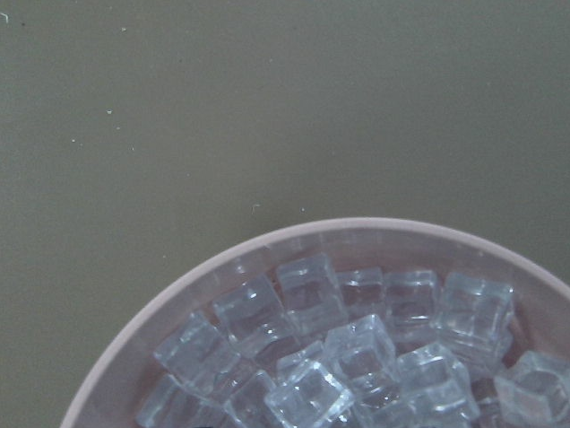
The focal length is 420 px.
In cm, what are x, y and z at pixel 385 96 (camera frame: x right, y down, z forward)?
(5.6, -6.5, 23.3)

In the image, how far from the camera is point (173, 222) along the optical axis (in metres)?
0.224

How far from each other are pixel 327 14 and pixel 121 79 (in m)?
0.122

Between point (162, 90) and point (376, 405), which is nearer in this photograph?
point (376, 405)

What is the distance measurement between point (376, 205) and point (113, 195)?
0.468 ft

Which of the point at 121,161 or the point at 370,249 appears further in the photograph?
the point at 121,161

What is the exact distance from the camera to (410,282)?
0.537 ft

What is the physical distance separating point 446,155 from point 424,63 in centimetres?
5.4

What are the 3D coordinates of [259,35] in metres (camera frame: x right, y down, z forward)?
(-0.014, -0.101, 0.236)

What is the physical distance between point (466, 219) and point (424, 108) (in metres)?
0.066

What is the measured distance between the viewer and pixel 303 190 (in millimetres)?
227

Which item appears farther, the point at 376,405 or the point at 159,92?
the point at 159,92

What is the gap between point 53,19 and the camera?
0.236m

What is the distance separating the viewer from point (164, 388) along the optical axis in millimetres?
161

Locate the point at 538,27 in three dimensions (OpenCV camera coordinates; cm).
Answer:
(14.5, -10.7, 23.9)

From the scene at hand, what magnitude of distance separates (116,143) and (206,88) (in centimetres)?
5.8

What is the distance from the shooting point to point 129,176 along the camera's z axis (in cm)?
22.7

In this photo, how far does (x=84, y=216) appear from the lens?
0.224 meters

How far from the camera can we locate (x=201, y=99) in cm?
23.2

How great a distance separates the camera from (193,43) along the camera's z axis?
23.5cm

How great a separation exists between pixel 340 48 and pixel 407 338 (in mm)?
161
